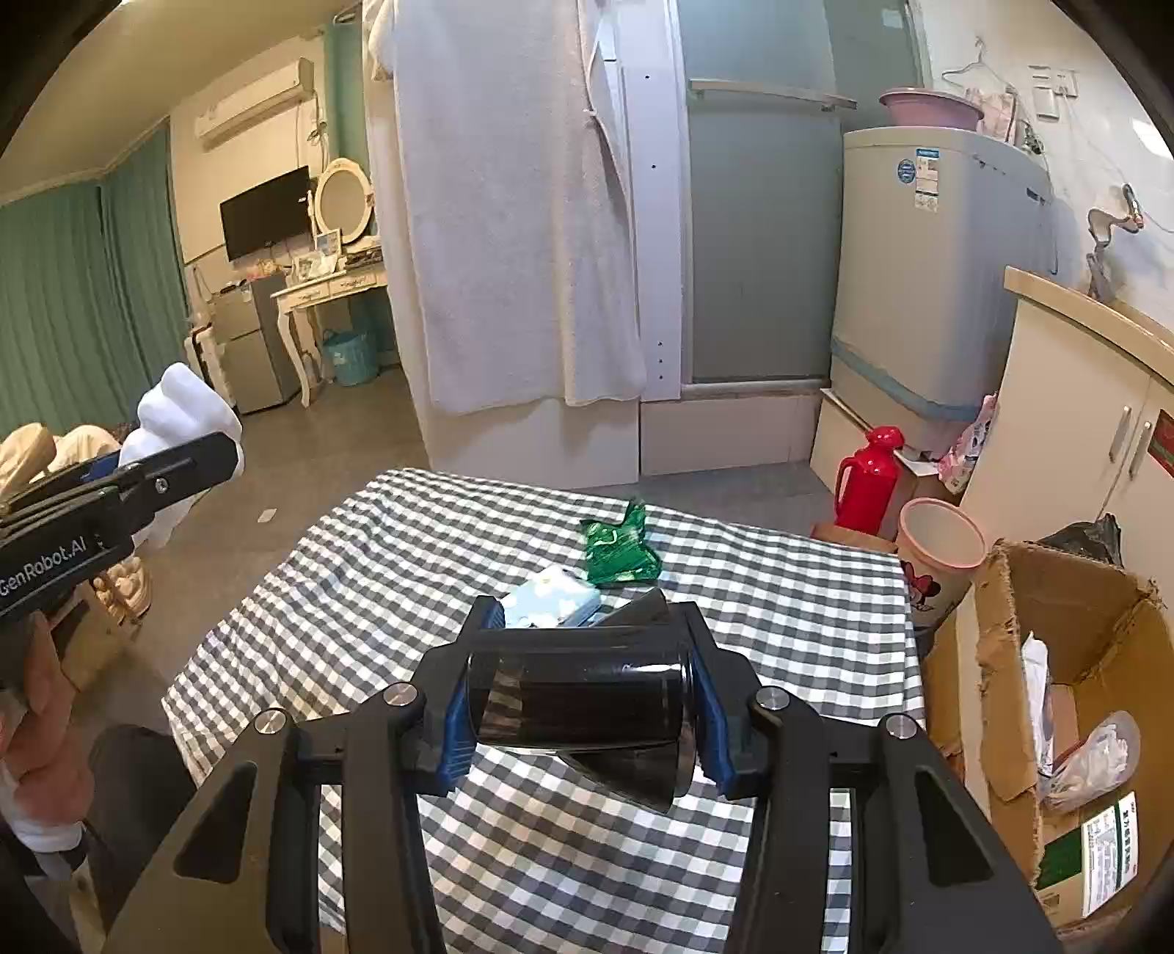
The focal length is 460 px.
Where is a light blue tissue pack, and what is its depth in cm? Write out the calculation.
Position in the image: (551, 599)
Edges: (504, 596), (600, 595)
Apparent span = √((600 - 504)² + (596 - 595)²) = 96 px
Actual span ≈ 7.3 cm
Depth = focal length × actual span / apparent span = 460 × 7.3 / 96 = 35.0 cm
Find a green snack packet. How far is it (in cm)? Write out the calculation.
Position in the image: (621, 544)
Edges: (586, 558), (647, 541)
Apparent span = √((647 - 586)² + (558 - 541)²) = 63 px
Actual span ≈ 5.3 cm
Depth = focal length × actual span / apparent span = 460 × 5.3 / 63 = 38.7 cm
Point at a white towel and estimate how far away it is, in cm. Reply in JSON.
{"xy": [514, 206], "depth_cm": 86.6}
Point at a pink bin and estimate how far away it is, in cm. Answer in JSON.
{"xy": [940, 544], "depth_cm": 78.5}
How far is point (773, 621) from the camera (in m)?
0.309
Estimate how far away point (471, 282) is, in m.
0.951
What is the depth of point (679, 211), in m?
0.958
